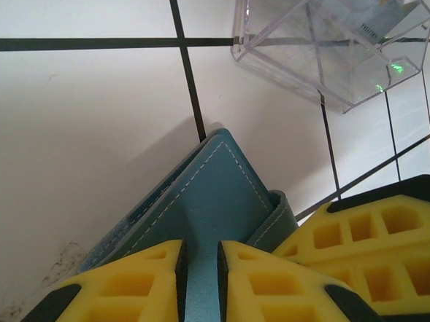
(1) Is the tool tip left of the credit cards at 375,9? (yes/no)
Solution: Yes
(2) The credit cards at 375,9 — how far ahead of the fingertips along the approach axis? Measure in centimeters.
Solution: Approx. 11.7 cm
